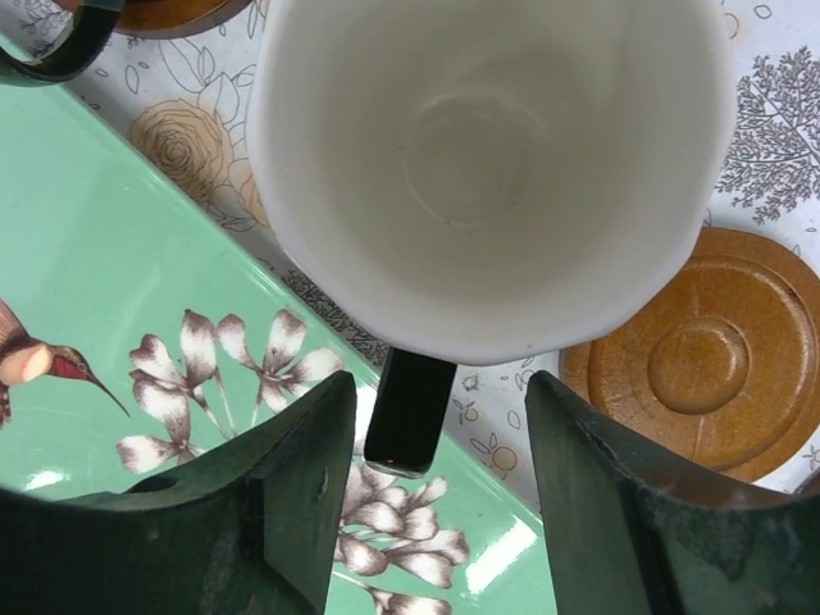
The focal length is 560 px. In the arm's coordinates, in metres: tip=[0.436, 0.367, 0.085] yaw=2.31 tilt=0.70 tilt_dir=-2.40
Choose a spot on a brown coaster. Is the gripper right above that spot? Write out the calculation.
Brown coaster: pixel (711, 374)
Where the gripper would land: (440, 381)
Error right in the image ≈ 0.108 m
Error up in the image ≈ -0.018 m
Image right, in the arm's axes = (cos(yaw), sin(yaw)) = (cos(2.31), sin(2.31)) = (-0.674, 0.739)
Image up, in the arm's axes = (-sin(yaw), cos(yaw)) = (-0.739, -0.674)
Move = error right × image right + error up × image up = 0.108 × (-0.674, 0.739) + (-0.018) × (-0.739, -0.674) = (-0.059, 0.092) m
New position = tip + move = (0.436, 0.367) + (-0.059, 0.092) = (0.377, 0.459) m
Length of the move = √((-0.059)² + 0.092²) = 0.109 m
Lined up (within 0.02 m)? 0.109 ≥ 0.02, so no
